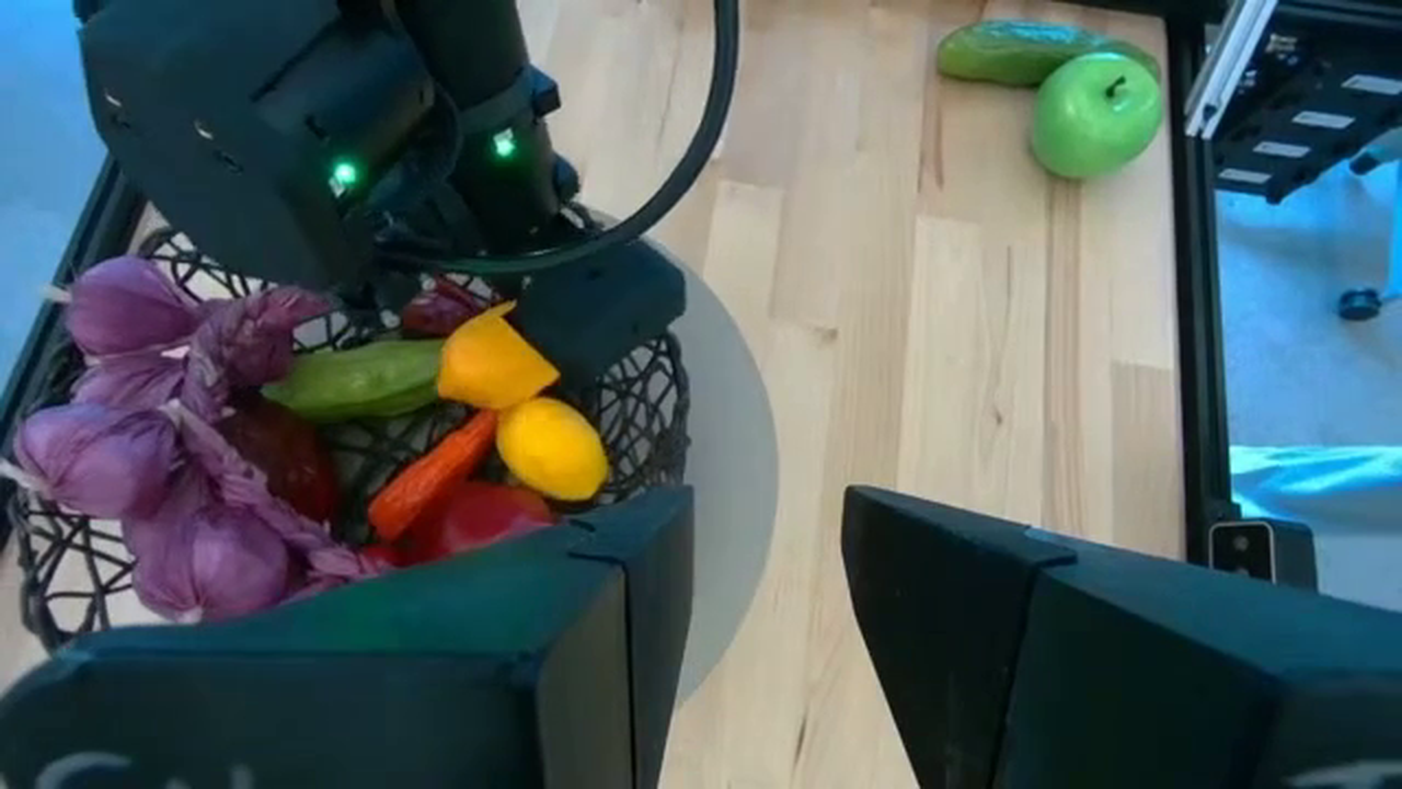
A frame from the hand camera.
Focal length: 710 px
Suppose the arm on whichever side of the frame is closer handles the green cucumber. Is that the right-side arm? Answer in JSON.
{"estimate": "no"}
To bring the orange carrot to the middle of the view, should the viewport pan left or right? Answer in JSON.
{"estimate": "left"}
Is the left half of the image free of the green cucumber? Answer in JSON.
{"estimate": "no"}
